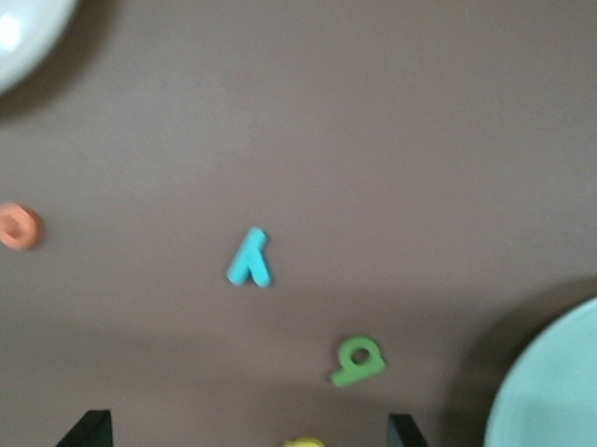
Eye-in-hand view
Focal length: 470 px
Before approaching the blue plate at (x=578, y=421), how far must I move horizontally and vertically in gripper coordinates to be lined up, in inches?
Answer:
right by 7.2 inches and down by 2.0 inches
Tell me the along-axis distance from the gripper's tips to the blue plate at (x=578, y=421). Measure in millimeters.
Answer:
100 millimeters
